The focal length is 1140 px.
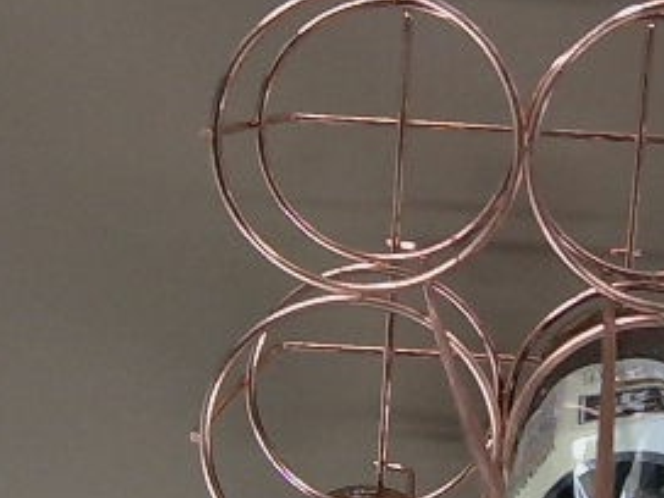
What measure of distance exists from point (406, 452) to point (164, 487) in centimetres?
11.1

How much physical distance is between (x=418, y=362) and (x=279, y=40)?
0.503 feet

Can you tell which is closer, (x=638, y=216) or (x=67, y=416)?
(x=638, y=216)

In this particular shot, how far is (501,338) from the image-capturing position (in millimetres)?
494

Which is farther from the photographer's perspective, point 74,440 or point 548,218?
point 74,440

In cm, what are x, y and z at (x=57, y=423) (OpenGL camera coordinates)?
(-12.3, -7.9, -52.7)

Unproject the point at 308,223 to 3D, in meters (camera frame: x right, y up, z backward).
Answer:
(-0.010, 0.011, -0.500)

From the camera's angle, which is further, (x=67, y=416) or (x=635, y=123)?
(x=67, y=416)

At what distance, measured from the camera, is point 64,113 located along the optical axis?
0.51 metres

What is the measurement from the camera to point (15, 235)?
20.53 inches

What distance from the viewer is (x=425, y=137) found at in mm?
490

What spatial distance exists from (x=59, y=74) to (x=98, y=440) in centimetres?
16.4

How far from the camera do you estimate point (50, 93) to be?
51.3cm

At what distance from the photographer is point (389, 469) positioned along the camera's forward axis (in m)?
0.51

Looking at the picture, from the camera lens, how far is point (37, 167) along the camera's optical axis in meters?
0.52

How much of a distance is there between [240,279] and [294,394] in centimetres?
5.6

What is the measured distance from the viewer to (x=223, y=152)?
0.50m

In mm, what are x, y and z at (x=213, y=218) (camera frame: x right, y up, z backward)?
(-52, 14, -508)

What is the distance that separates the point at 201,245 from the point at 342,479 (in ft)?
0.40

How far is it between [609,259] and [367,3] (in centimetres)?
15.1

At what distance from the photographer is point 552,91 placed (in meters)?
0.48
